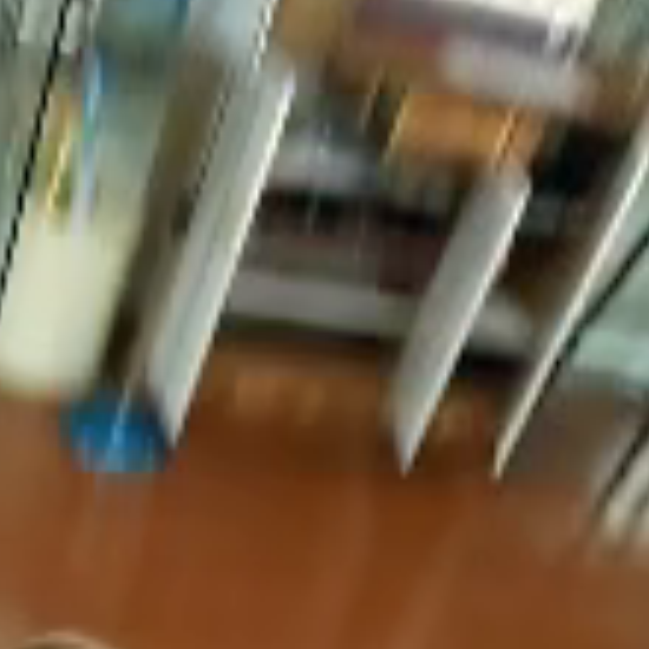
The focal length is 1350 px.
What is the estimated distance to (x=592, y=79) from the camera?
2502 mm

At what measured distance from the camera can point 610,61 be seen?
2.522 m

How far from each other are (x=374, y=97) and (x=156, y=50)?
1.267 ft

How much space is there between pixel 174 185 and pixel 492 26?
60.5cm

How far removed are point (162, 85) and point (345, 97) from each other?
0.317m

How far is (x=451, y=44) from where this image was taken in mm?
2422

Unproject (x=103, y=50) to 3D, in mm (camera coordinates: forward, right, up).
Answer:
(2353, -381, 474)

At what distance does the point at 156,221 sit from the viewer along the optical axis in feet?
8.258

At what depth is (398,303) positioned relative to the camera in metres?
2.687

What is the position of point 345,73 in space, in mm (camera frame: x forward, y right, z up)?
(2397, 31, 426)

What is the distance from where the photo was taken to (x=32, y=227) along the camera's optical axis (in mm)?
2427

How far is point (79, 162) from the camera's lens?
2.420 metres

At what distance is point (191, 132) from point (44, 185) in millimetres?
279

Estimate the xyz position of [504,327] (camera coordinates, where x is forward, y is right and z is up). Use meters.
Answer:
(2.681, 0.338, -0.009)

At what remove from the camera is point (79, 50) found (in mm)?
2343

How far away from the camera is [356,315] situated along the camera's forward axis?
268.2cm
